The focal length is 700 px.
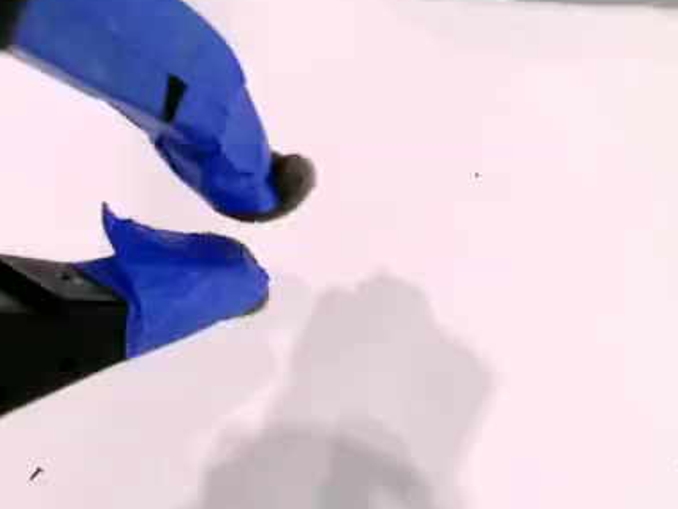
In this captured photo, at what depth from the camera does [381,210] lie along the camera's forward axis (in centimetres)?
17.8

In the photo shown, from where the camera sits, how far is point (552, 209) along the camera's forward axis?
162 millimetres

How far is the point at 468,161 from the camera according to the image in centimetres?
17.2

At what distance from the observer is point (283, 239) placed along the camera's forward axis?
18.7cm

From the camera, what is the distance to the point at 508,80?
172mm
